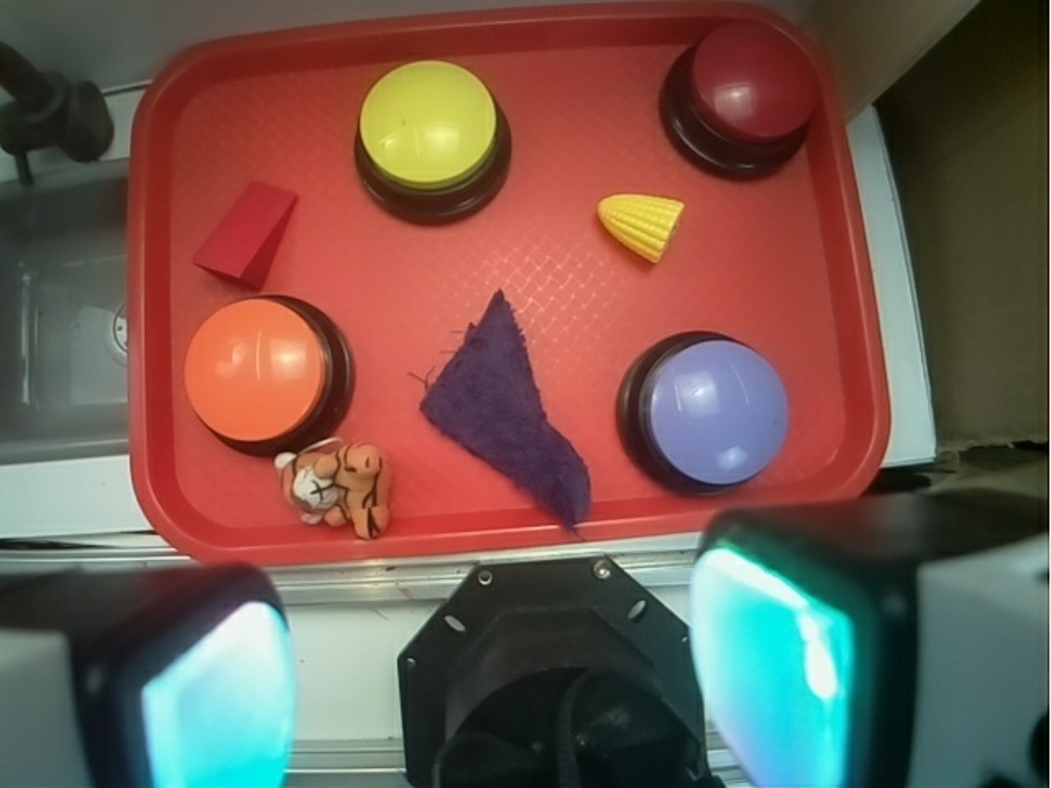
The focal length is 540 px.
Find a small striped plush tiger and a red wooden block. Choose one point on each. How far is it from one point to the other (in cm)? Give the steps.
Small striped plush tiger: at (340, 483), depth ≈ 28.3 cm
Red wooden block: at (248, 232), depth ≈ 30.9 cm
Gap in the image plane ≈ 15.5 cm
Depth gap = 30.9 - 28.3 = 2.6 cm
Total distance = sqrt(gap in the image plane^2 + depth gap^2) = sqrt(15.5^2 + 2.6^2) = 15.7 cm
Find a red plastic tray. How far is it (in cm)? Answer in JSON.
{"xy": [166, 493], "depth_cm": 30.1}
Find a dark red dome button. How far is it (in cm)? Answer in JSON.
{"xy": [749, 91], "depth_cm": 28.7}
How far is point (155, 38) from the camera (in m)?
0.304
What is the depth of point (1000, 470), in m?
0.268
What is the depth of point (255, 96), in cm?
32.4
